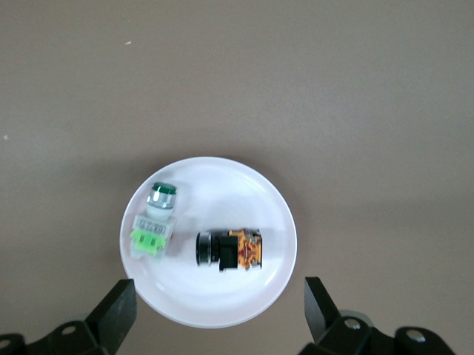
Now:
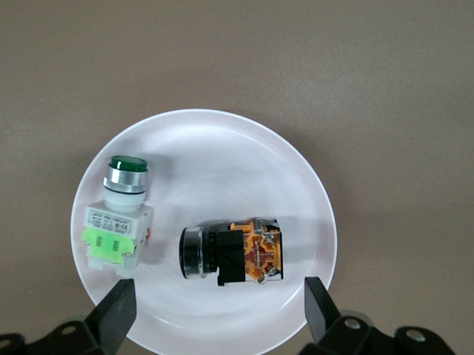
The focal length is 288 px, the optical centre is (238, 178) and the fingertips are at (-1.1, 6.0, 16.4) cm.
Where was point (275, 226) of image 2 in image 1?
[258, 234]
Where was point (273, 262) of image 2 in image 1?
[256, 257]
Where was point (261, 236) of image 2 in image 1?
[249, 239]
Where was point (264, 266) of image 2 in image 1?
[249, 259]
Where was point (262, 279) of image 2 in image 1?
[248, 267]
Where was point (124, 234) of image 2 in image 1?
[160, 234]
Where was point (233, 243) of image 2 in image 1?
[230, 244]
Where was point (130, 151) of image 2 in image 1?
[164, 179]
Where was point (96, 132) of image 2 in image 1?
[141, 164]
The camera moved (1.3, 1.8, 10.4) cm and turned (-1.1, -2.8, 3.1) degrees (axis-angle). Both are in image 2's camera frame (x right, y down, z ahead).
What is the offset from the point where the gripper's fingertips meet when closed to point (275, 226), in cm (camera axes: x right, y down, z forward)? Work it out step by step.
In image 1: (258, 234)
Lens distortion: small
Without the rotation = (258, 234) rotated by (1.1, 2.8, -3.1) degrees = (275, 227)
Parallax in y = 227 − 226 = 1 px, too small to triangulate
Estimated depth ≈ 19.3 cm
Right of the camera = (x − centre x) × depth ÷ focal length = (275 − 238) × 19.3 ÷ 288 = 2.5 cm
Down from the camera = (y − centre y) × depth ÷ focal length = (226 − 178) × 19.3 ÷ 288 = 3.2 cm
From the fingertips = (right, down, depth) − fingertips = (2.5, 3.2, 19.3) − (-1.1, 6.0, 16.4) = (3.6, -2.8, 2.9) cm
If I closed now, would that point be between the fingertips? no
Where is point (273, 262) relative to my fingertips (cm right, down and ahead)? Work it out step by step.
In image 1: (256, 257)
Lens distortion: small
Without the rotation = (256, 257) rotated by (1.1, 2.8, -3.1) degrees = (274, 250)
Parallax in y = 250 − 262 = -12 px
Pixels from centre = 250 − 178 = 72 px
Depth = (focal length × move down − pixels from centre × move ahead) ÷ parallax = (288 × 1.8 − 72 × 10.4) ÷ (-12) = (518.4 − 748.8) ÷ (-12) = -230.4 ÷ (-12) = 19.2 cm
Right of the camera = (x − centre x) × depth ÷ focal length = (273 − 238) × 19.2 ÷ 288 = 2.3 cm
Down from the camera = (y − centre y) × depth ÷ focal length = (262 − 178) × 19.2 ÷ 288 = 5.6 cm
From the fingertips = (right, down, depth) − fingertips = (2.3, 5.6, 19.2) − (-1.1, 6.0, 16.4) = (3.4, -0.4, 2.8) cm
If I closed now, would that point be between the fingertips? no
